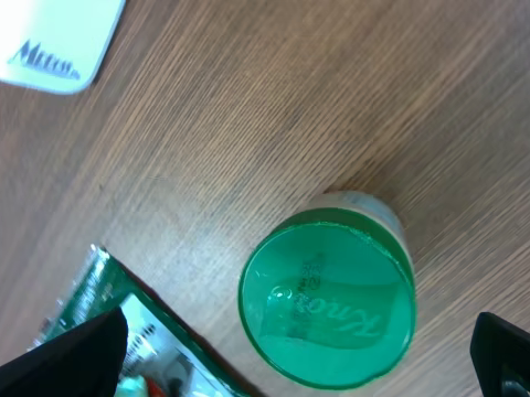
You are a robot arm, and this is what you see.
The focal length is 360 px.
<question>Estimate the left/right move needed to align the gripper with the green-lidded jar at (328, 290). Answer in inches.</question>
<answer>right: 0.4in</answer>
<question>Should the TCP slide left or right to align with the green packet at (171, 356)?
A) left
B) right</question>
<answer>A</answer>
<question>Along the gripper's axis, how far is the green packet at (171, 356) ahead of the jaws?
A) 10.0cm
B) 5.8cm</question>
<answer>A</answer>
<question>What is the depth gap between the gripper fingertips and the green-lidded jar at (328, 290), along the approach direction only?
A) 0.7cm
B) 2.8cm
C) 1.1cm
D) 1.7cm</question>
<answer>B</answer>
